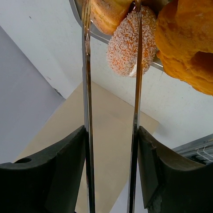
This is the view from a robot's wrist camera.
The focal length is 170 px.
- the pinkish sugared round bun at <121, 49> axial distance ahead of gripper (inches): 4
